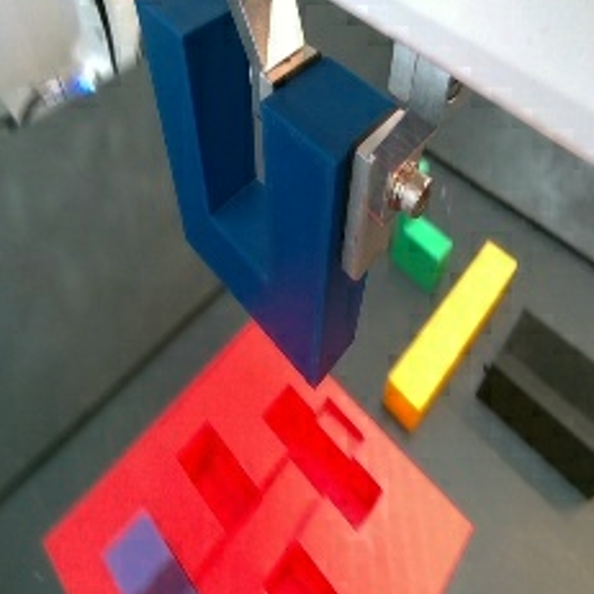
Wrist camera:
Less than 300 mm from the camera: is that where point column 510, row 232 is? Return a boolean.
false
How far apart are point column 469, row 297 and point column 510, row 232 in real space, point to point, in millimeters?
156 mm
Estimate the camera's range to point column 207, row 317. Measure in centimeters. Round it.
46 cm
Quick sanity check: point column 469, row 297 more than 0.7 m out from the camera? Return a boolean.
false
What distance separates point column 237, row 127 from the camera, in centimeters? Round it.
19 cm
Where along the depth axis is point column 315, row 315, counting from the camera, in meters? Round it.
0.16 m
